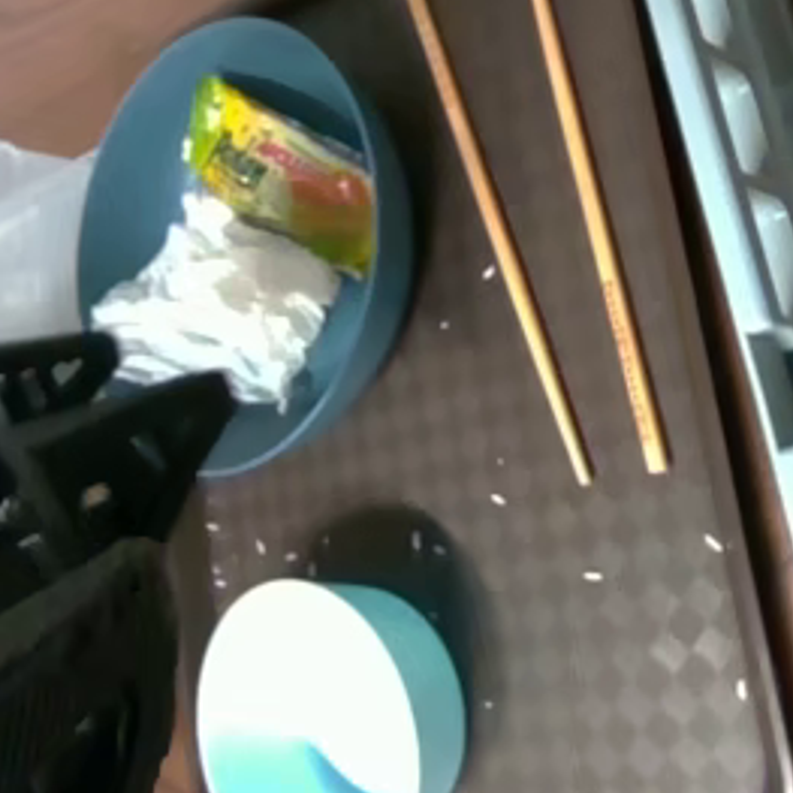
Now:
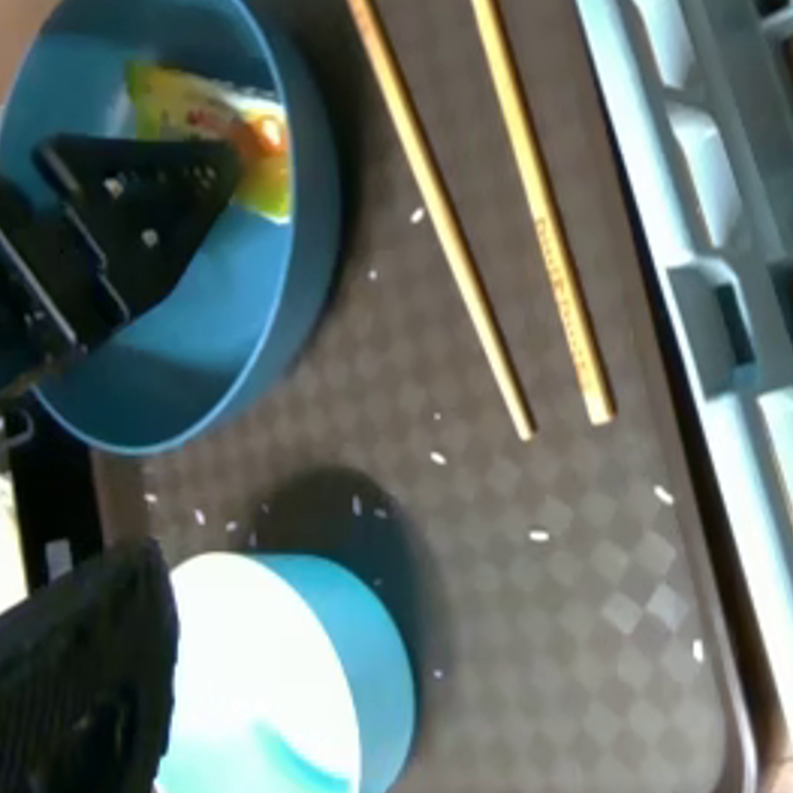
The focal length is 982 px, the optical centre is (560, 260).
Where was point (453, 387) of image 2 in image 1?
[516, 434]
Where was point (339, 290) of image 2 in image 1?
[406, 338]
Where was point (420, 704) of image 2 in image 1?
[470, 733]
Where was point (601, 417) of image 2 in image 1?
[658, 467]
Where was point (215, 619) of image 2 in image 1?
[275, 642]
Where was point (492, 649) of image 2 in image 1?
[542, 683]
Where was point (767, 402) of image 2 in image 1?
out of view
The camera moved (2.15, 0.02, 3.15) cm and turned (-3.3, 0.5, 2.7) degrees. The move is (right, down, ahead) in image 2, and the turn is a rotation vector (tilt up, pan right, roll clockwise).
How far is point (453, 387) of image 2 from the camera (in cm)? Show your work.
Same point in image 1: (516, 434)
Lens distortion: small
Corrected for the turn = (516, 434) rotated by (3.3, -0.5, -2.7) degrees = (515, 378)
Parallax in x = 515 − 453 = 62 px
Pixels from centre = 515 − 560 = -45 px
Depth = (focal length × move right − pixels from centre × move ahead) ÷ parallax = (982 × 2.15 − (-45) × 3.15) ÷ 62 = (2111.3 − (-141.75)) ÷ 62 = 2253.05 ÷ 62 = 36.3 cm
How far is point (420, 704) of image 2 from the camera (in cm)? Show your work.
Same point in image 1: (470, 733)
Lens distortion: small
Corrected for the turn = (470, 733) rotated by (3.3, -0.5, -2.7) degrees = (484, 669)
Parallax in x = 484 − 420 = 64 px
Pixels from centre = 484 − 560 = -76 px
Depth = (focal length × move right − pixels from centre × move ahead) ÷ parallax = (982 × 2.15 − (-76) × 3.15) ÷ 64 = (2111.3 − (-239.4)) ÷ 64 = 2350.7 ÷ 64 = 36.7 cm
